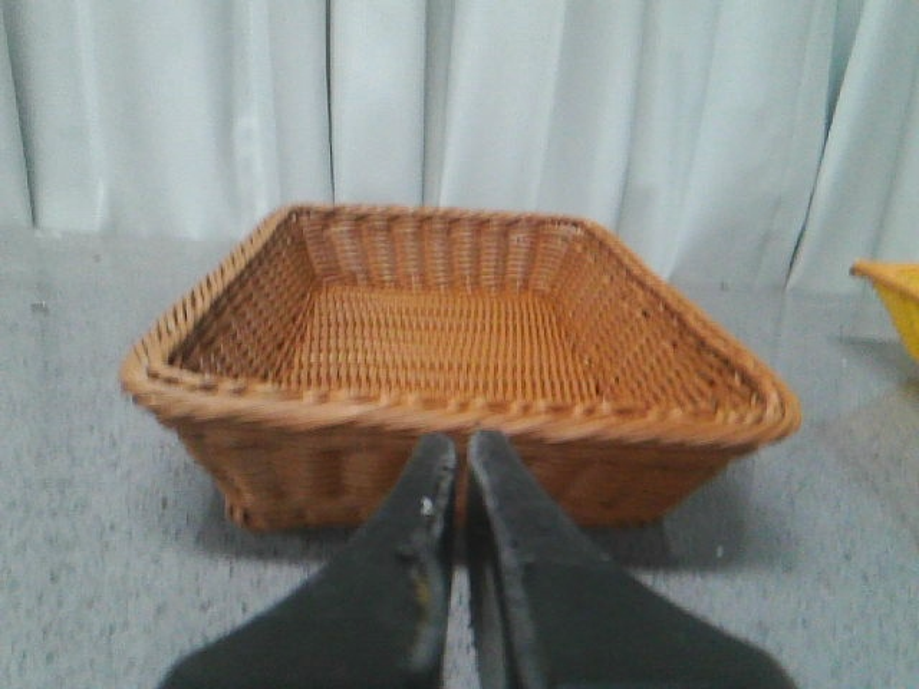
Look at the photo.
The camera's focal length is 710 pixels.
- left/right shift for the brown basket at column 359, row 329: left 5.9 centimetres
- the yellow basket at column 895, row 280 fingertip range: 44.5 centimetres
- the brown basket at column 359, row 329 range from camera: 44.5 centimetres
